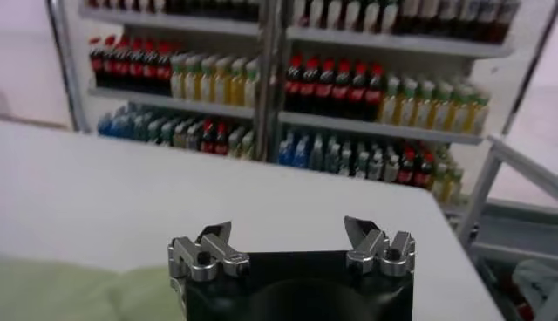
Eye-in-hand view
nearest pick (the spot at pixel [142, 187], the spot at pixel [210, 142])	The spot at pixel [142, 187].
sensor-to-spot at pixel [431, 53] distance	1.42 meters.
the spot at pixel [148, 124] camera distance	1.53 meters.
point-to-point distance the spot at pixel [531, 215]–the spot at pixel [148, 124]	2.51 meters.
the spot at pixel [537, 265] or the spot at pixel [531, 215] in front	The spot at pixel [537, 265].
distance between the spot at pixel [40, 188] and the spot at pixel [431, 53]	1.59 meters.
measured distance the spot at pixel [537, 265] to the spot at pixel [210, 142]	1.41 meters.
